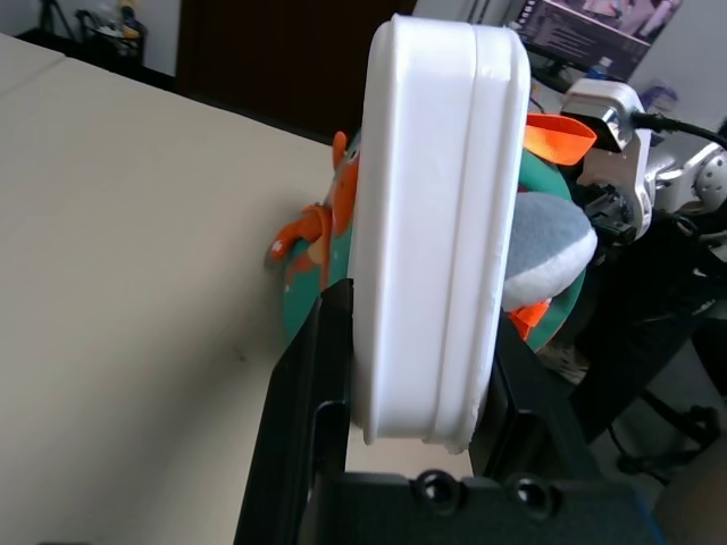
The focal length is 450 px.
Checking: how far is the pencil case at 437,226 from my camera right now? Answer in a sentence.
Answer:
I'd estimate 8cm.
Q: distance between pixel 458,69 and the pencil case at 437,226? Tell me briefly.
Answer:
Around 3cm, point to point.
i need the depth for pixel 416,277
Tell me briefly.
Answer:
Maybe 8cm.
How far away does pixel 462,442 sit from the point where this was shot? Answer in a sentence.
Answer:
I'd estimate 9cm.
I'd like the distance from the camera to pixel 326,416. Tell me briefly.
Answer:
Around 8cm.
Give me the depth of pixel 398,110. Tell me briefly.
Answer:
Somewhere near 8cm.
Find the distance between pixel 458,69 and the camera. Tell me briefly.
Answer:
Close to 8cm.
